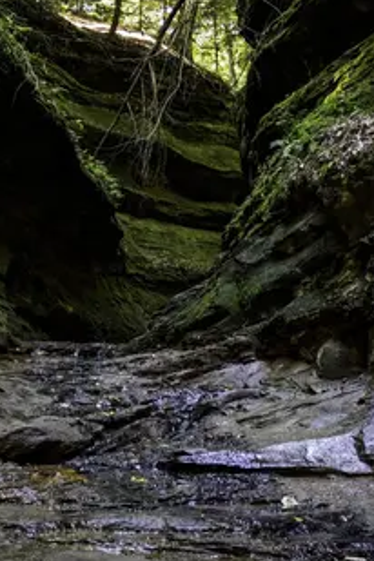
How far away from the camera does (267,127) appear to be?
10.1 meters

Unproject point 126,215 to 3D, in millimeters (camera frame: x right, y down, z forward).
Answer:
(-1443, -1535, 15226)

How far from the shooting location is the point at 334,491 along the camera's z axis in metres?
3.37

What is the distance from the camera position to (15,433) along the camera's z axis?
4457 millimetres

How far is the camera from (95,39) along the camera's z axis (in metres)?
17.0

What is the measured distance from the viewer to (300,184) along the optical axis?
676 centimetres

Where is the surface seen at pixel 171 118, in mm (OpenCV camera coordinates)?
(-396, -4054, 16323)

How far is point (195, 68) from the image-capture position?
52.1ft

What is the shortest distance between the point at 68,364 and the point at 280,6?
27.7 ft

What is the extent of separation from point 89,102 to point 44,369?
10351 mm

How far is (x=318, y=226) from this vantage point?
6.46 metres

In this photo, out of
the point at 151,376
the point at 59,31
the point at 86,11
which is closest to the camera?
the point at 151,376

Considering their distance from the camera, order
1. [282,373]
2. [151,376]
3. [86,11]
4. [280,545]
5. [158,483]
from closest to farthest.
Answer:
[280,545] < [158,483] < [282,373] < [151,376] < [86,11]

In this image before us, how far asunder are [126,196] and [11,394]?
9.83 meters

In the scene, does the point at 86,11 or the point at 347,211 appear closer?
the point at 347,211

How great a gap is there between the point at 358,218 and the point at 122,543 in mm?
3872

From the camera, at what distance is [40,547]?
269 centimetres

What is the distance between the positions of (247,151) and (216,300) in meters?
4.93

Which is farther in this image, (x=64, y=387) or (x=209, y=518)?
(x=64, y=387)

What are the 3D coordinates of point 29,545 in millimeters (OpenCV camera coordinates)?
(-678, 1145, 2721)

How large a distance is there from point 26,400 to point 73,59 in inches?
498

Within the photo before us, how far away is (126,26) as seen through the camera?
2213cm

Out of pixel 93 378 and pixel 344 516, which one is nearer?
pixel 344 516
